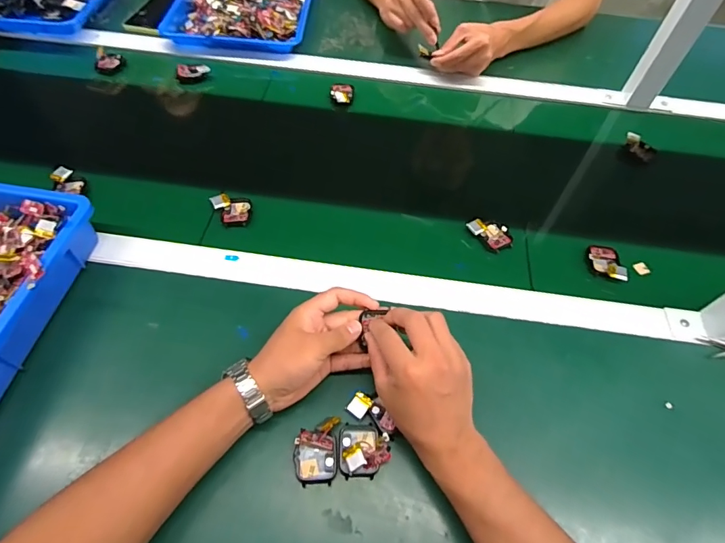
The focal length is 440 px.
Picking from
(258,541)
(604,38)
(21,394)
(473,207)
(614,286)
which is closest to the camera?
(258,541)

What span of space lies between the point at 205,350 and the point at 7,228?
0.25 metres

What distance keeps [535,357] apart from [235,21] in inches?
28.10

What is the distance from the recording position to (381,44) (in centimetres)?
82.9

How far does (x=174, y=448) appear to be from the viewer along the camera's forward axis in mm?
349

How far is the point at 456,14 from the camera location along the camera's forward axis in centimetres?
94.0

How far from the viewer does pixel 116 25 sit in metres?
0.79

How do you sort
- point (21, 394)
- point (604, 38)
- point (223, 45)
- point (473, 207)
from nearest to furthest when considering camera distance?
point (21, 394) < point (223, 45) < point (604, 38) < point (473, 207)

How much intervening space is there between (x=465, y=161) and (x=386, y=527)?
97.1 cm

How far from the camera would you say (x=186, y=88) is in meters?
0.71

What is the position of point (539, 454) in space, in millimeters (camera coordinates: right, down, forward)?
(171, 177, 423)

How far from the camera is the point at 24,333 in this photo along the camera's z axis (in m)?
0.42

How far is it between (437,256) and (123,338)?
0.38 metres

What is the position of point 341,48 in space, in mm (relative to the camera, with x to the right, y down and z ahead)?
(-37, -399, 780)

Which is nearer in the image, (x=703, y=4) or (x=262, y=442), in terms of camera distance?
(x=262, y=442)

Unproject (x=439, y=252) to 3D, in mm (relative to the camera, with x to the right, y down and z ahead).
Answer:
(103, -25, 582)

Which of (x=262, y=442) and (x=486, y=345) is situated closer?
(x=262, y=442)

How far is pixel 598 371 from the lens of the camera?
460mm

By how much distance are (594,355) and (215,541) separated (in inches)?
16.15

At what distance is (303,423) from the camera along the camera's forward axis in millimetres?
417

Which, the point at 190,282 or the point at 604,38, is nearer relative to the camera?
the point at 190,282

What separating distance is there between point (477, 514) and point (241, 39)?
0.76m

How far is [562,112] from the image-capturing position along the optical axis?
1.07m
